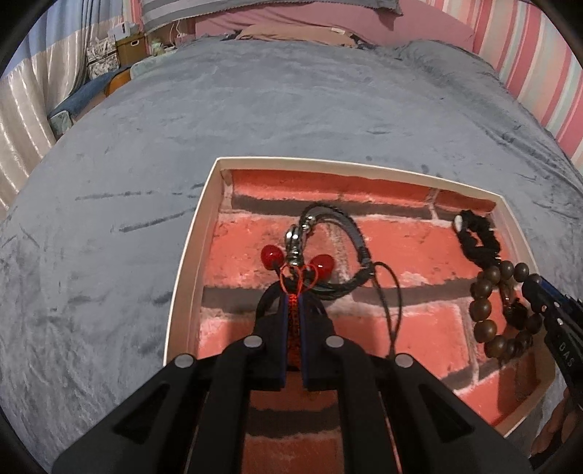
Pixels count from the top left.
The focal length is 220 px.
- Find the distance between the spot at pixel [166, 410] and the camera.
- 3.9 cm
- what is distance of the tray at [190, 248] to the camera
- 12.4 cm
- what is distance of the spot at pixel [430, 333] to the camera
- 13.3 cm
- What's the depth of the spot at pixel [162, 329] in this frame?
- 12.3 cm
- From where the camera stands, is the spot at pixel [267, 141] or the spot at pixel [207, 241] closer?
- the spot at pixel [207, 241]
